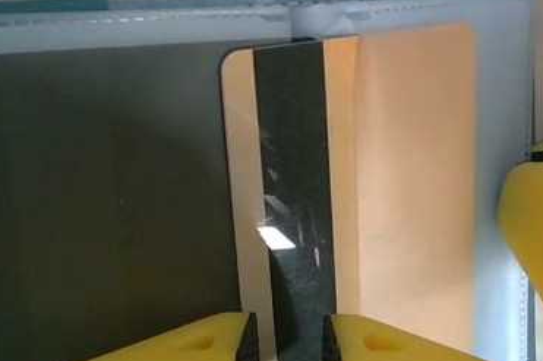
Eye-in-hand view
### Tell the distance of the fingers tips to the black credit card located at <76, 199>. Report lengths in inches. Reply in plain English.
Something like 1.6 in.

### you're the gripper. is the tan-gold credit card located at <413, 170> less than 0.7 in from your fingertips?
no

